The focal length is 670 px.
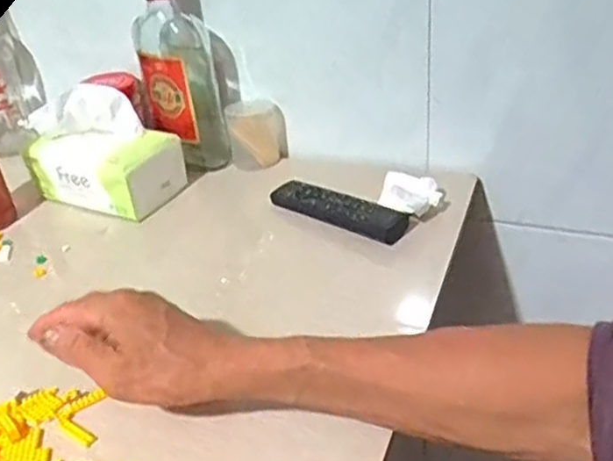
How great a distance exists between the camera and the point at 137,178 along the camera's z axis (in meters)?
0.695

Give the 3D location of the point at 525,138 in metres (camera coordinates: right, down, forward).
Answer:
(0.251, -0.105, 0.766)

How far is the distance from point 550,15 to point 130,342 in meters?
0.473

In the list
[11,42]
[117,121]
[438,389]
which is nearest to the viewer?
[438,389]

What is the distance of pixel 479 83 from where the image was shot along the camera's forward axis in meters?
0.731

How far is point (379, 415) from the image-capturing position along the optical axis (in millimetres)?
411

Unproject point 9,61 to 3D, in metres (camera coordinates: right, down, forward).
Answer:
(-0.385, -0.219, 0.867)

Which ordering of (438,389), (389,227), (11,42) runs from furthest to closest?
(11,42)
(389,227)
(438,389)

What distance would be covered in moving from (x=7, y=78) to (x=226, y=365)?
637mm

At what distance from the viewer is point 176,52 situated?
0.741m

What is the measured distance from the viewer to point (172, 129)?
0.760 meters

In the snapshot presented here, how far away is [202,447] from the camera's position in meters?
0.447

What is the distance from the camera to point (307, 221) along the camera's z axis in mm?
670

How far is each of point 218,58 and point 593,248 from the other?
46.6 centimetres

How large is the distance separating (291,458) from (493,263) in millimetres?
436

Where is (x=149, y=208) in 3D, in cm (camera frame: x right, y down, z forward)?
(-16.5, -2.3, 70.4)

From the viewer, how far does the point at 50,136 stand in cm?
72.9

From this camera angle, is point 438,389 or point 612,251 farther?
point 612,251

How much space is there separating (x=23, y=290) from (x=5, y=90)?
37.2 cm

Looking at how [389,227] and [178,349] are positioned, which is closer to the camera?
[178,349]

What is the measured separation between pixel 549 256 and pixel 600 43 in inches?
9.73

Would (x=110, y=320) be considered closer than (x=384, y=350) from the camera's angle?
No

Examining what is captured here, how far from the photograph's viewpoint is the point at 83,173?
701 millimetres
